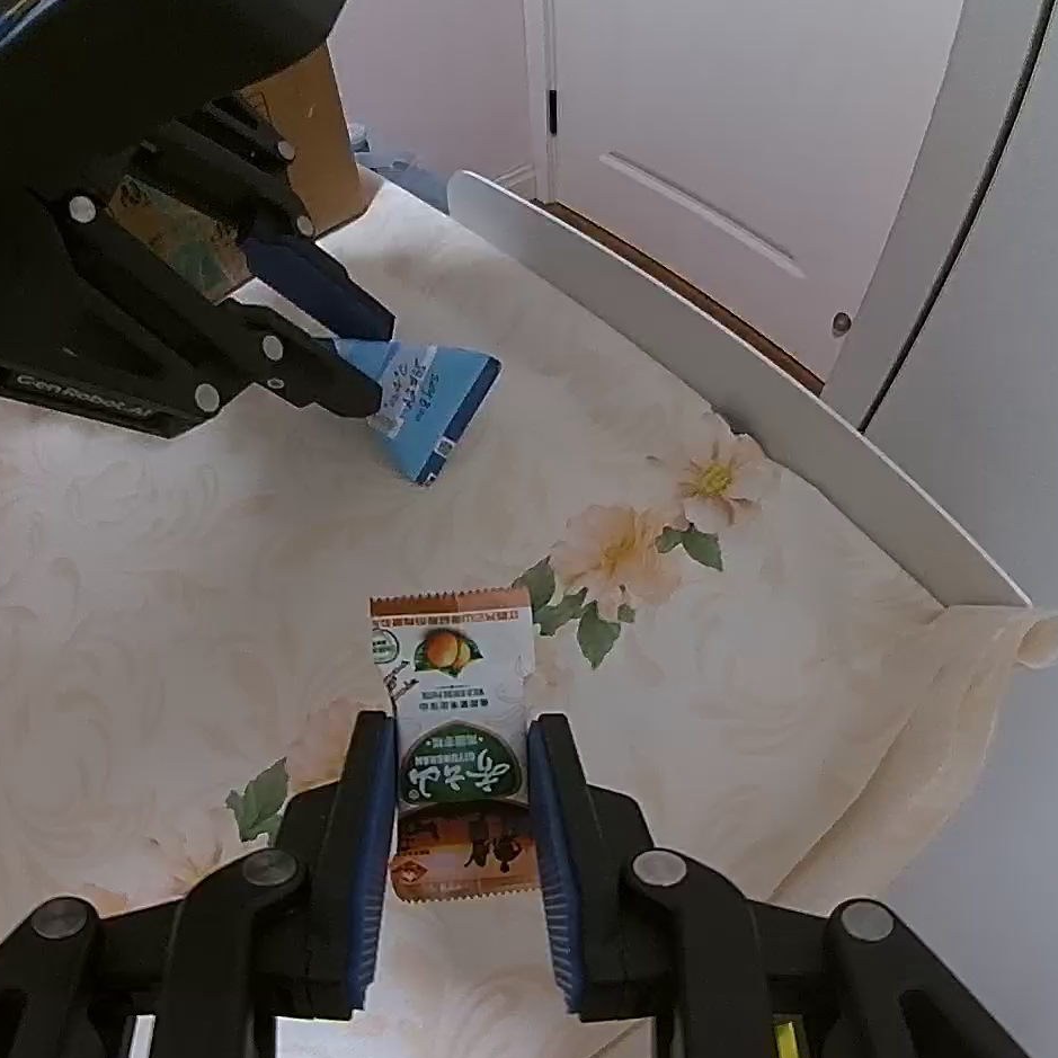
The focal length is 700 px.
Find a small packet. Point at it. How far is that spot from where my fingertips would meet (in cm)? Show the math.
Where the fingertips would meet: at (460, 754), depth ≈ 12.9 cm
Small packet: at (452, 655), depth ≈ 11.7 cm
Ahead = object depth - fingertip depth = 11.7 - 12.9 = -1.2 cm
Right of the fingertips ≈ -0.2 cm
Down from the fingertips ≈ -2.1 cm
Total distance = √(ahead² + right² + down²) = √((-1.2)² + (-0.2)² + (-2.1)²) = 2.4 cm
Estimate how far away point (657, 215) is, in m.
1.192
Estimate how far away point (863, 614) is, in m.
0.179
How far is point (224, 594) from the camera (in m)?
0.205
